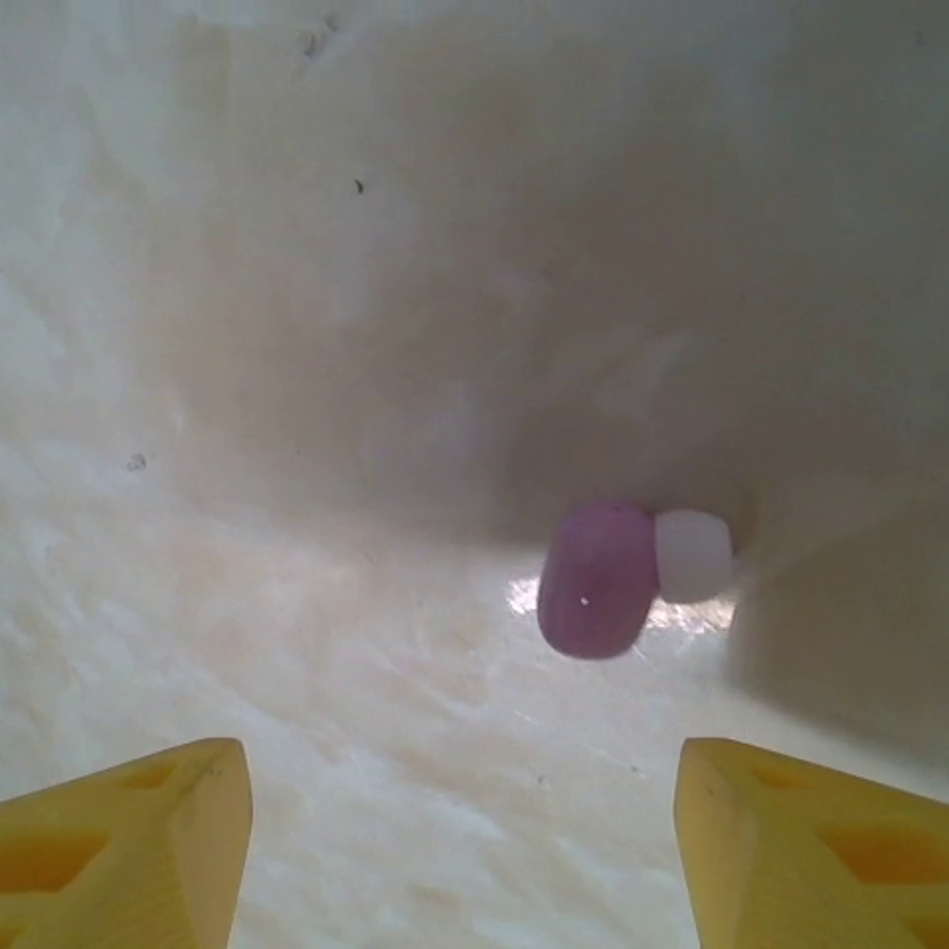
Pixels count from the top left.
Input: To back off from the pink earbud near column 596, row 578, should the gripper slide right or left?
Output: left
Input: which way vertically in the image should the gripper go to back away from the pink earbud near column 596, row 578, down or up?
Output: down
